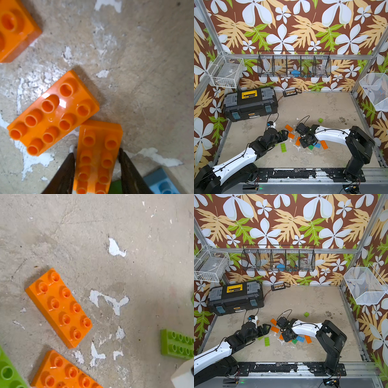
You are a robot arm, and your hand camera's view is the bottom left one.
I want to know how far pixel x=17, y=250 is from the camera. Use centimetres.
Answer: 20.0cm
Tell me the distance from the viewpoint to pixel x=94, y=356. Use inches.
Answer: 8.7in
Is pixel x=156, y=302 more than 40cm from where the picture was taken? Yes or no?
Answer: no
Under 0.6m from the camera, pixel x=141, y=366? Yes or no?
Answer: yes
